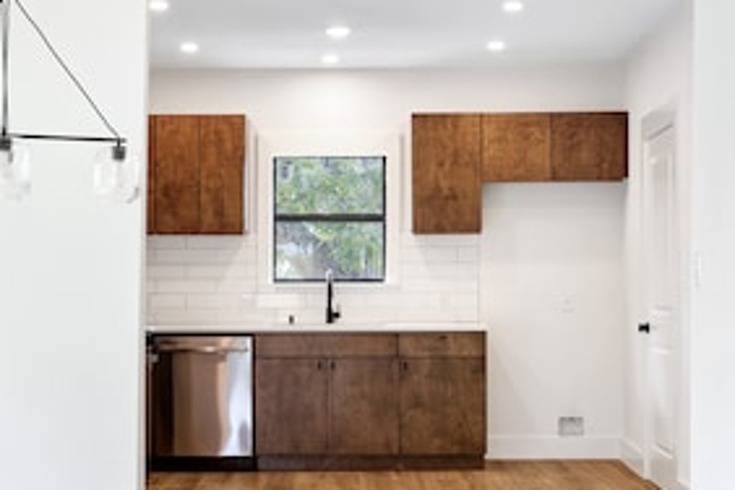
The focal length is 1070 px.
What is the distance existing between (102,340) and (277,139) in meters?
2.87

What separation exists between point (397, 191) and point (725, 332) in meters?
3.85

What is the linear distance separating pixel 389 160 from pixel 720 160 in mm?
3721

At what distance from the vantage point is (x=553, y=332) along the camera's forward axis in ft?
22.7

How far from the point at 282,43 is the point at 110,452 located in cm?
278

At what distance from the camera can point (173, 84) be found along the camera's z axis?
7013mm

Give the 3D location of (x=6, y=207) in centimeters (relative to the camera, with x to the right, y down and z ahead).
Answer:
(-152, -16, 445)

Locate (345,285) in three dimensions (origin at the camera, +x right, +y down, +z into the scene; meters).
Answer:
(-0.15, 0.27, 7.03)

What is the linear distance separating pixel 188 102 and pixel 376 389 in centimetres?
228

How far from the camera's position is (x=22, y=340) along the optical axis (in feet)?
14.5

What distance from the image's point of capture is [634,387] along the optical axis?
6.53m

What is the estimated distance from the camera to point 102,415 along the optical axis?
14.5 feet

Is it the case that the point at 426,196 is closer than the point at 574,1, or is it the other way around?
the point at 574,1

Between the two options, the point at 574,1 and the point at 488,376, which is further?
the point at 488,376

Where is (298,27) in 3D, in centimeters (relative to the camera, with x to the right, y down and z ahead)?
(-37, -118, 579)

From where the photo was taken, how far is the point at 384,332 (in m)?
6.40

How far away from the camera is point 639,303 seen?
254 inches

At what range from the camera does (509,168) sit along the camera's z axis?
6.76 m

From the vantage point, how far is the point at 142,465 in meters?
4.50

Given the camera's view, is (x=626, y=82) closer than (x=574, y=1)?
No

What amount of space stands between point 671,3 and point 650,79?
845 millimetres
